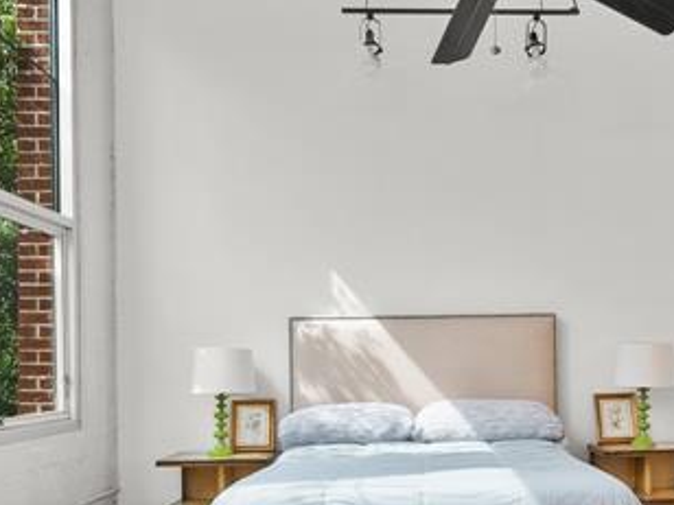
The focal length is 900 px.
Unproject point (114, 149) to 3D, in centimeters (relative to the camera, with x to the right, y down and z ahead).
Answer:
(-113, -51, 515)

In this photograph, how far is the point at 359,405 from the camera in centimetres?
456

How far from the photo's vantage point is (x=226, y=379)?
176 inches

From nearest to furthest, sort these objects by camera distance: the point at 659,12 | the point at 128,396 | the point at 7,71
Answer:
1. the point at 659,12
2. the point at 7,71
3. the point at 128,396

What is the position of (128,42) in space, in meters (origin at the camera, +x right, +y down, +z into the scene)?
(-1.05, -1.08, 5.23)

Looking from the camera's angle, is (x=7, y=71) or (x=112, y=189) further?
(x=112, y=189)

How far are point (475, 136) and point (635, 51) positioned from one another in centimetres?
99

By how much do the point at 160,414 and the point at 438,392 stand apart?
1.50 metres

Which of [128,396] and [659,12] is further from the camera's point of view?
[128,396]

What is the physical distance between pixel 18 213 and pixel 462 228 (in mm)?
2160

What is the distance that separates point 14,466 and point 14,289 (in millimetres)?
780

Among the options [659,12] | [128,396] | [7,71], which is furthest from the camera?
[128,396]

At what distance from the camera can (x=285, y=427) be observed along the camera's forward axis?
4.42m

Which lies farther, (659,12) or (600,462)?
(600,462)

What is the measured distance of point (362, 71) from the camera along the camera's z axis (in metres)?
5.00

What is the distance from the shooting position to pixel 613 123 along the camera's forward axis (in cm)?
488

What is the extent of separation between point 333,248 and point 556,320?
4.16 feet

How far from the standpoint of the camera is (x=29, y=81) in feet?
14.5

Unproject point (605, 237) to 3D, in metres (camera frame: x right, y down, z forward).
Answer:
(1.49, -0.07, 4.80)

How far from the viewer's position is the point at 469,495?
2784 millimetres

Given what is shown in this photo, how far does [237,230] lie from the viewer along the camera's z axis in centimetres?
502

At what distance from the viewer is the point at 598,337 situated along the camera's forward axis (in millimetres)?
4718

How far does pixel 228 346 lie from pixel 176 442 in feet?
1.96
